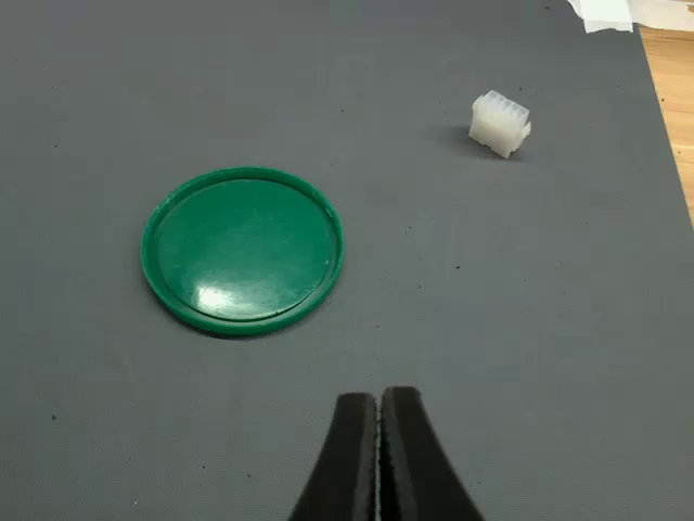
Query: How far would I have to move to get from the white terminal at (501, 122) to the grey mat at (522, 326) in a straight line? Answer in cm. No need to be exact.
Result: 11
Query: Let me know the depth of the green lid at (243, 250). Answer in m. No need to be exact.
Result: 0.29
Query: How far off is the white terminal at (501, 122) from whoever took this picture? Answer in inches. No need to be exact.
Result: 13
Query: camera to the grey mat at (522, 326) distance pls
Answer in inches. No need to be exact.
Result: 11
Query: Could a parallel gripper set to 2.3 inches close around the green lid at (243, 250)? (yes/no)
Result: no
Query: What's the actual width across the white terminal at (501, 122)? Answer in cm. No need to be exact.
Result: 3
